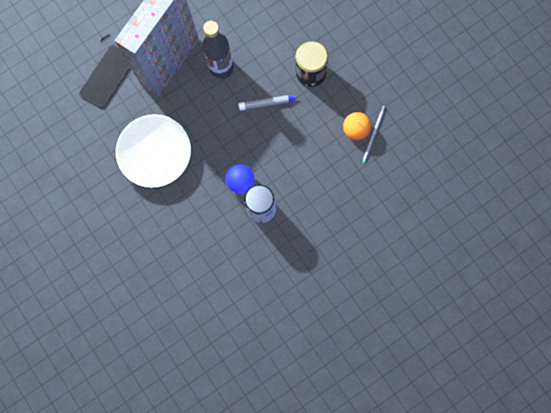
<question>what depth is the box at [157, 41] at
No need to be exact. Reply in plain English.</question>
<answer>Maybe 1.6 metres.</answer>
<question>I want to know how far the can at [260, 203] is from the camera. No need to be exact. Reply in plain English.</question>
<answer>I'd say 1.7 metres.</answer>
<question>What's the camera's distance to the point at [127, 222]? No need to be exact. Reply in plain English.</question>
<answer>Roughly 1.8 metres from the viewpoint.</answer>
